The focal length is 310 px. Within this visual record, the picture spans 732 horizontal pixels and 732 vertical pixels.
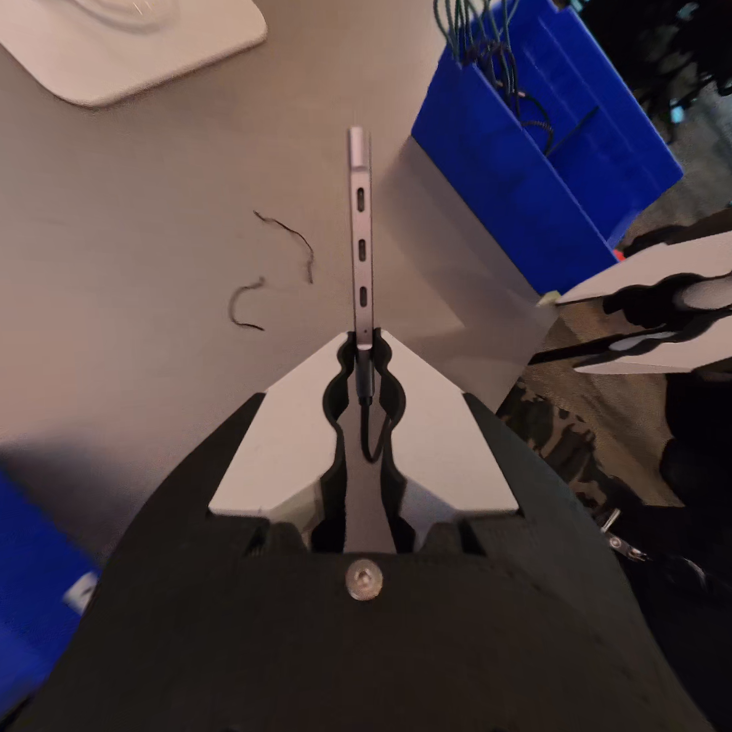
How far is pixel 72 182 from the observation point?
0.247 metres

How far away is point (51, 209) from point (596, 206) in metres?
0.620

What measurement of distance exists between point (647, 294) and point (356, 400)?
10.02 inches

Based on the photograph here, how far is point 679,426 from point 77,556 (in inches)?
23.79

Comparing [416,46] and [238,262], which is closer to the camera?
[238,262]

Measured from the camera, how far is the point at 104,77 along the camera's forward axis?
26.4 cm

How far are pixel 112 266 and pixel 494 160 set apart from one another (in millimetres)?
376

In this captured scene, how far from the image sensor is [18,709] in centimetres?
13.1

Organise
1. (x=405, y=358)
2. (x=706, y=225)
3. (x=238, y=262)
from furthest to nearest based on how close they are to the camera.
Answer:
(x=238, y=262) → (x=706, y=225) → (x=405, y=358)

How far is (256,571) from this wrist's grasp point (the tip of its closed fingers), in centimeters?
11.4

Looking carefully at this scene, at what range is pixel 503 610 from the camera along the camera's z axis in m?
0.046

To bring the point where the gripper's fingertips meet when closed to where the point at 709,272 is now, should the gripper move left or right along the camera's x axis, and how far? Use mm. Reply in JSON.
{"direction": "right", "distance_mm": 205}

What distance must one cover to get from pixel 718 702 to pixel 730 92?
2.550 metres

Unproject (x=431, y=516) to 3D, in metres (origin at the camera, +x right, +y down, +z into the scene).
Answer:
(0.014, 0.033, 0.066)

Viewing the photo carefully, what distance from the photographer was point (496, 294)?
0.383 m

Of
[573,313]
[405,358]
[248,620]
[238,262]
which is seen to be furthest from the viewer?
[573,313]

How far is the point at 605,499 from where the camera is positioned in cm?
40.9

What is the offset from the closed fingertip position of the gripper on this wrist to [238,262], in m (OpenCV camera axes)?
(-0.117, -0.080, 0.130)

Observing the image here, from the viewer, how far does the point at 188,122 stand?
0.286 metres

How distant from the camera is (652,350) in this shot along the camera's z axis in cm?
19.3

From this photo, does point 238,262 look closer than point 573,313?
Yes

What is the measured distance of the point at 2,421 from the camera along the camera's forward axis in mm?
208

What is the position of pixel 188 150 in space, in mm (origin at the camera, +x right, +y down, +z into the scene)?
(-163, -199, 283)

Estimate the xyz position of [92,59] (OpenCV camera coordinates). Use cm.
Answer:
(-23.5, -26.3, 26.3)

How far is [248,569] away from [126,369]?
253mm

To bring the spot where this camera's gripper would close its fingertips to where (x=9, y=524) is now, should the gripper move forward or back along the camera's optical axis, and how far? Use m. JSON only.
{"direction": "forward", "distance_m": 0.022}
